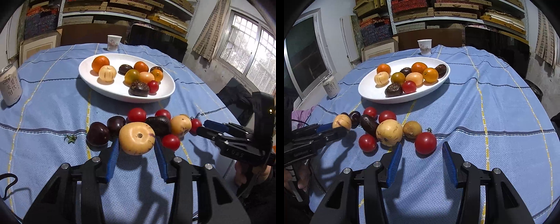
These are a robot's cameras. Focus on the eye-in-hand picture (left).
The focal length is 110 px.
the yellow passion fruit at (137, 138) measured width: 39 mm.
the white plate at (170, 93) compared to the dark passion fruit at (157, 125), nearer: The dark passion fruit.
estimated depth of the yellow passion fruit at (137, 138): 109 mm.
estimated 3D distance, the bench at (51, 107) to the dark passion fruit at (157, 125): 196 mm.
